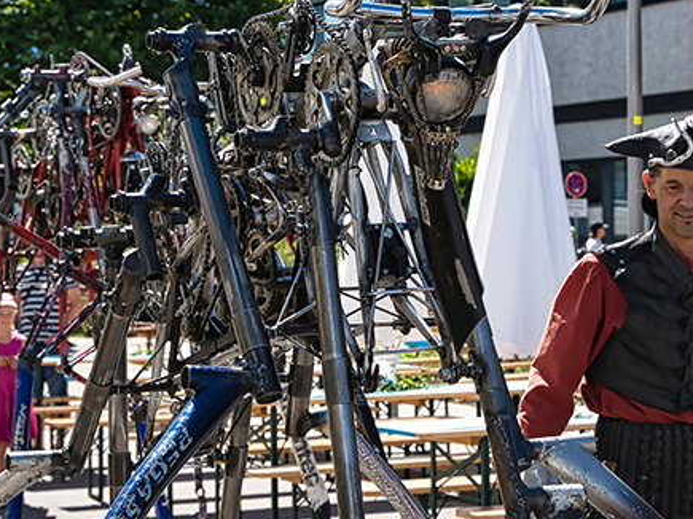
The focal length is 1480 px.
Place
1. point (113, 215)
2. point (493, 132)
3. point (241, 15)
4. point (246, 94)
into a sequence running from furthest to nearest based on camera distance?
point (241, 15) → point (493, 132) → point (113, 215) → point (246, 94)

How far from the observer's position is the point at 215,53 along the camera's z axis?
3.20 meters

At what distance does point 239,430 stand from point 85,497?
28.4 ft

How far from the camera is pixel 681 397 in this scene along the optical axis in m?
3.75

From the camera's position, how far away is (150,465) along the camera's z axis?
2.72 meters

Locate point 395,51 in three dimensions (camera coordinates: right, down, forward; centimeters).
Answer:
(9, -39, 276)

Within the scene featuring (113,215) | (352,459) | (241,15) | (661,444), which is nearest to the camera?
(352,459)

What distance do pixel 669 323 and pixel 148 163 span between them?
160 cm

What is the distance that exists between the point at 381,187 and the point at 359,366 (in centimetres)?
36

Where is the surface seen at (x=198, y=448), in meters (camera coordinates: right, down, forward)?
(-0.28, 0.36, 2.84)

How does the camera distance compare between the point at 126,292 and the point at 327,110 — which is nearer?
the point at 327,110

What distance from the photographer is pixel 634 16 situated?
54.7ft

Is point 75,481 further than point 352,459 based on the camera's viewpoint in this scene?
Yes

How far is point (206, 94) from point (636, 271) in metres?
1.22

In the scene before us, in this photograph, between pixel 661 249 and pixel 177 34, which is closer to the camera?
pixel 177 34

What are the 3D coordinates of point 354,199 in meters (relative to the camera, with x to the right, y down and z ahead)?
(0.02, -0.12, 2.95)

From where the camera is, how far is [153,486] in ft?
8.77

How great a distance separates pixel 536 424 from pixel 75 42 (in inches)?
1100

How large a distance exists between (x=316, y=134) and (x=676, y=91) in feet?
90.6

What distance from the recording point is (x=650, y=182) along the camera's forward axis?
387cm

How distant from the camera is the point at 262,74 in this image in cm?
309

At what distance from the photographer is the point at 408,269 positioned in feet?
9.67

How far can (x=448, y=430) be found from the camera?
765 cm
